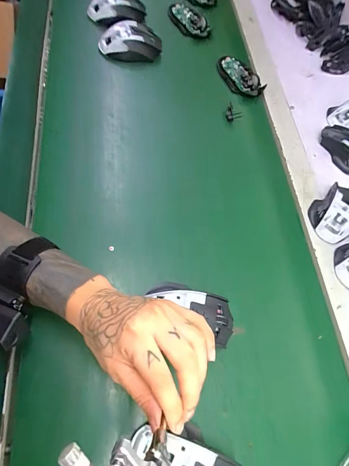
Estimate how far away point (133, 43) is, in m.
0.527
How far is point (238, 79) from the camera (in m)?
0.582
